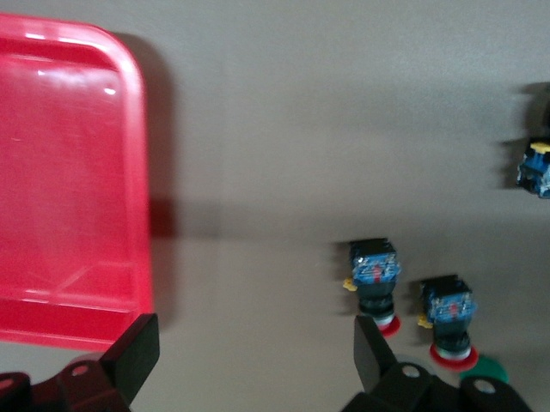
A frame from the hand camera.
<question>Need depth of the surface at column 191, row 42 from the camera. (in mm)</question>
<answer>Approximately 231 mm</answer>
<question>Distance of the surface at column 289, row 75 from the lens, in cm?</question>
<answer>Approximately 23.7 cm</answer>
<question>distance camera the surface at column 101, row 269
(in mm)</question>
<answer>Approximately 298 mm</answer>
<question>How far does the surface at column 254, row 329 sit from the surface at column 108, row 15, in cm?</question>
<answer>Approximately 28.1 cm</answer>
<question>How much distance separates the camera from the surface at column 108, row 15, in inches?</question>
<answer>Approximately 8.9 in</answer>
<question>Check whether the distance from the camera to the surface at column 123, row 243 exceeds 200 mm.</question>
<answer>Yes</answer>
